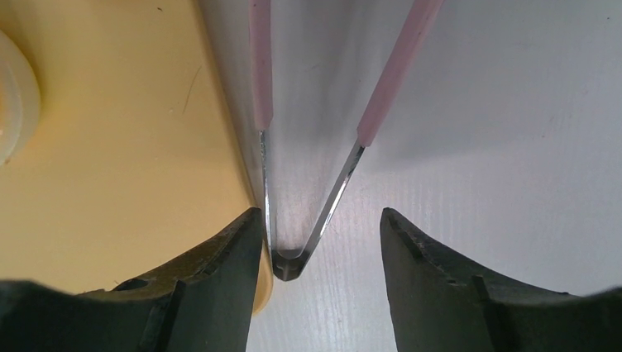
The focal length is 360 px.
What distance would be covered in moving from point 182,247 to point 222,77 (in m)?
0.09

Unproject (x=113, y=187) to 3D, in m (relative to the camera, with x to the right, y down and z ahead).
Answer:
(-0.094, 0.006, 0.174)

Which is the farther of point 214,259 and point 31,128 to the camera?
point 31,128

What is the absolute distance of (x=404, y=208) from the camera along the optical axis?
0.17 metres

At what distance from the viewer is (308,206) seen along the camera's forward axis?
0.17m

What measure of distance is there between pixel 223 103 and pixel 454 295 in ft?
0.40

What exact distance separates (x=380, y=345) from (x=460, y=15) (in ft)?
0.60

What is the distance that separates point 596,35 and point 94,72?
0.671ft

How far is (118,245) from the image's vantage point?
18.9cm

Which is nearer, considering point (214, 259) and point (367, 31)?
point (214, 259)

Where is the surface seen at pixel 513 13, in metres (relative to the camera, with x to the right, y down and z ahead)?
(0.078, -0.063, 0.133)

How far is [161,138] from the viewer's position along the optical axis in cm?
16.2

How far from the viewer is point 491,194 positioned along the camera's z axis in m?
0.17

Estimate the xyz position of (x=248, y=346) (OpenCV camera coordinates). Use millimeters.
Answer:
(-38, 104, 219)

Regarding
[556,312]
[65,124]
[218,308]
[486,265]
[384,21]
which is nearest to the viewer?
[556,312]

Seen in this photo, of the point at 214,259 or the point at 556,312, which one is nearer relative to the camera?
the point at 556,312

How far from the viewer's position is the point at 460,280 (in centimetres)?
7.6

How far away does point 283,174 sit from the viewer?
0.17 meters

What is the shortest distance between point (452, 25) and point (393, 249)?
0.294 feet

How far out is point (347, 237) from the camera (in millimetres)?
182

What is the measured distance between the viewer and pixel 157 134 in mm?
161

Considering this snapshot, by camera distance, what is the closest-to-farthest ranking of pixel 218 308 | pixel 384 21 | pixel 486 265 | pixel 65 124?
pixel 218 308, pixel 384 21, pixel 65 124, pixel 486 265

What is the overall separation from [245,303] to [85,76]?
116 mm
